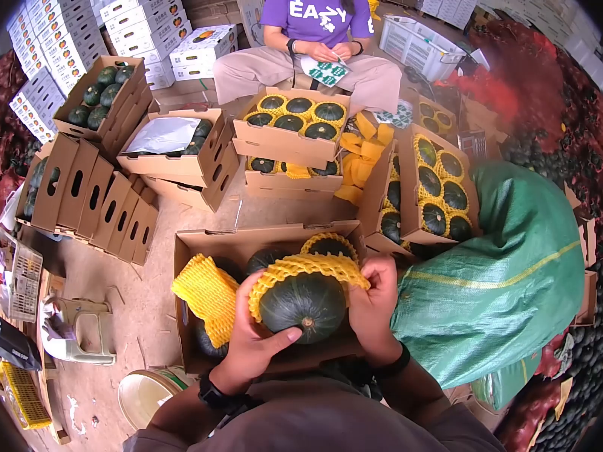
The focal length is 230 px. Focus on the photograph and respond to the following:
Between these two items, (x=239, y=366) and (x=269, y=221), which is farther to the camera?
(x=269, y=221)

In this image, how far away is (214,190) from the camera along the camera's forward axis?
2.700 ft

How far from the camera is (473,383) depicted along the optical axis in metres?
0.587

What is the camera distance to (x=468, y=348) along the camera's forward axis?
42.9cm

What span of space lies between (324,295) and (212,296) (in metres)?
0.195

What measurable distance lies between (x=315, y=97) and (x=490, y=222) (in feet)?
2.335

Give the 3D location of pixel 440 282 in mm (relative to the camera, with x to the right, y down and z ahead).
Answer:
(310, 128, 442)

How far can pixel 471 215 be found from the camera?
55.6 centimetres

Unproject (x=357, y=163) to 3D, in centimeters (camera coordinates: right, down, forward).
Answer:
(23.6, -26.2, 92.8)

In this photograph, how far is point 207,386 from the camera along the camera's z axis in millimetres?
229

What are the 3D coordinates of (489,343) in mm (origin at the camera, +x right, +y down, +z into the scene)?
(495, 314, 398)

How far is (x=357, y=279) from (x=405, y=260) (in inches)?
15.62

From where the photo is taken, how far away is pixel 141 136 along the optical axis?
0.642 m

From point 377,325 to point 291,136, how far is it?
1.854 ft

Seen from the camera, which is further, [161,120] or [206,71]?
[206,71]

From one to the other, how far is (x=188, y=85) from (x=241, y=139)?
65.6 cm

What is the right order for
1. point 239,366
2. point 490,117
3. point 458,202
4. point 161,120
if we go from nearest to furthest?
point 239,366
point 458,202
point 161,120
point 490,117

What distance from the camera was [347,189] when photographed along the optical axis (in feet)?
3.008

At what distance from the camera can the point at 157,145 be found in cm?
61.5

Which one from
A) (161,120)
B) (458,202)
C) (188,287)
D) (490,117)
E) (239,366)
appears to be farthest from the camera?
(490,117)

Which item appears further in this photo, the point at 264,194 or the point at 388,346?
the point at 264,194

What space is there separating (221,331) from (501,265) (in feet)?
1.844

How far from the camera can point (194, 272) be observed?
0.338m
